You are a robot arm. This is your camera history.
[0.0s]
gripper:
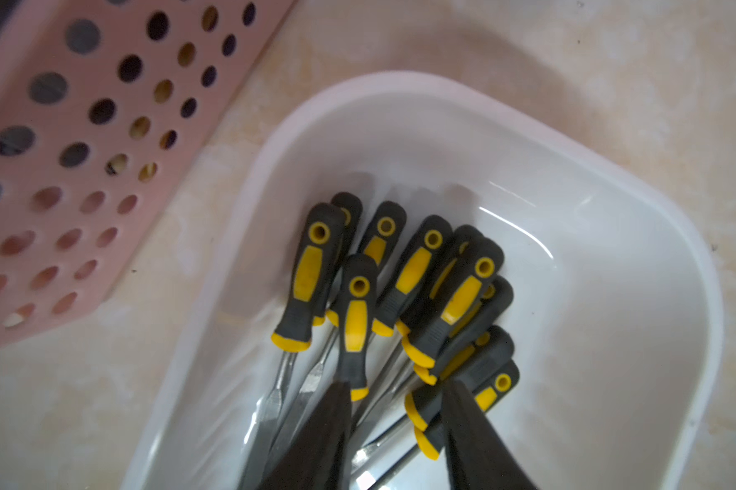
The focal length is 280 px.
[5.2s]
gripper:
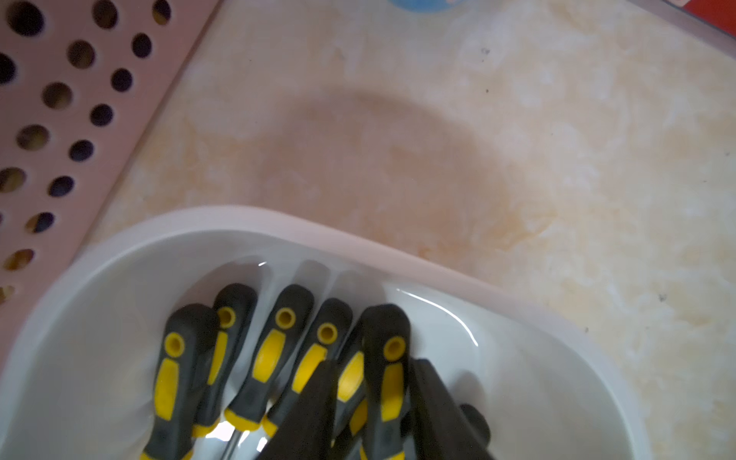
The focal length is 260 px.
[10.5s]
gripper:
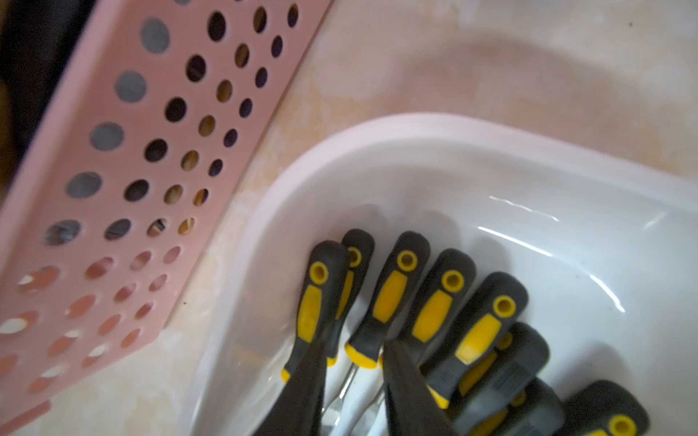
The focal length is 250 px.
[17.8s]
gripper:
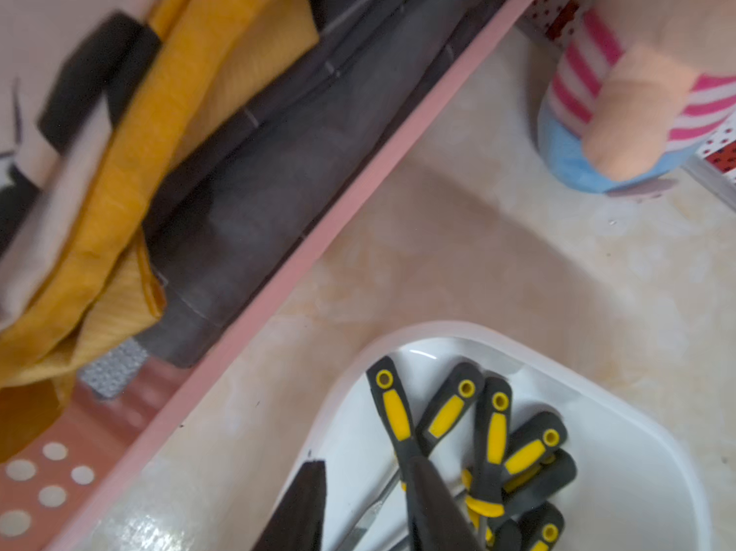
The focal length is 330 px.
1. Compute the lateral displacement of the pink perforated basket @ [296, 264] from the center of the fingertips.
Left: 2.0 cm.
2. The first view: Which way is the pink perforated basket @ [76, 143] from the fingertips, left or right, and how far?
Left: 9.3 cm.
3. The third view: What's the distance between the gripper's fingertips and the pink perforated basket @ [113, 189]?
9.6 cm.
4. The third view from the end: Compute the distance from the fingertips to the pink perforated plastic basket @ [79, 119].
13.6 cm.
